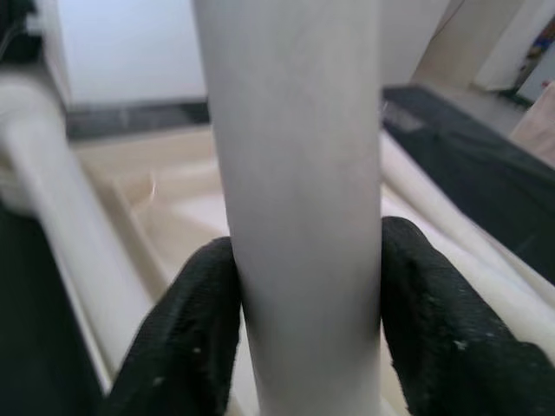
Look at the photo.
How far into the scene is point (x=390, y=273), counting from the camera? (in inches) Roughly is fine. Answer in JSON.

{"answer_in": 3}

Can you tell if point (x=526, y=229) is closer to the camera than the leg near (x=295, y=199)? Answer in JSON.

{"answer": false}

Does point (x=146, y=170) fall at a range of less than 6 in from the camera? Answer in JSON.

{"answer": false}

please estimate depth for point (x=272, y=248)
(in inches) Roughly is fine. Answer in JSON.

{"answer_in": 3}

